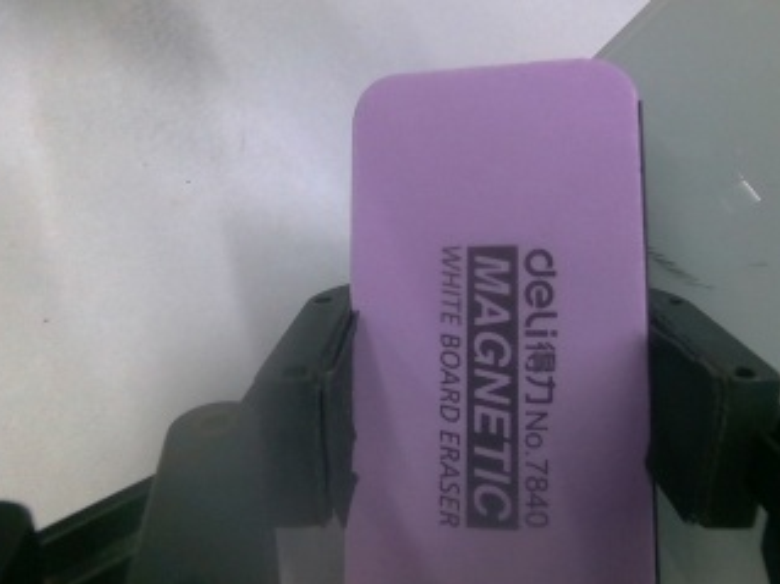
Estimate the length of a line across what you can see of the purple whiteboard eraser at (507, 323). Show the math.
Real size ≈ 4.1 cm
Opposite edges: (360, 323), (646, 323)
Size in the image = 646 - 360 = 286 px
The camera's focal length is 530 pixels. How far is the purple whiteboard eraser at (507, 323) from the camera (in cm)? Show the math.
Distance = focal length · real size / size in the image = 530 · 4.1 / 286 = 7.6 cm
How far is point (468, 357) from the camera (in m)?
0.075
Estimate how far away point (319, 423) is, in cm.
6.7
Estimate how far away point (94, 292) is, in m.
0.126
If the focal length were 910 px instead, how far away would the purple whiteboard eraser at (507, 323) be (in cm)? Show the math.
Distance = focal length · real size / size in the image = 910 · 4.1 / 286 = 13.0 cm
